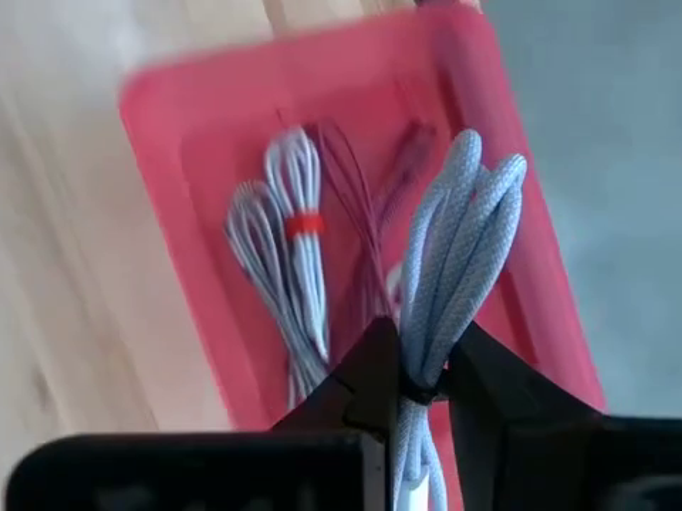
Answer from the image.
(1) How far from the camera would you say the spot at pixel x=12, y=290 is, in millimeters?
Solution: 256mm
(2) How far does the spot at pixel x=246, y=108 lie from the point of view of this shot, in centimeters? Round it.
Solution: 28cm
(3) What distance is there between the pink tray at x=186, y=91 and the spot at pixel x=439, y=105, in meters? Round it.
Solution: 0.16m
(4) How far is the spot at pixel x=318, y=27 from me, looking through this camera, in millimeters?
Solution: 287mm
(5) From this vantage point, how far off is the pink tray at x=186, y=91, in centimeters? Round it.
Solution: 27cm
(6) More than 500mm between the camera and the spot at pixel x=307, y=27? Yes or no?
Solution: no
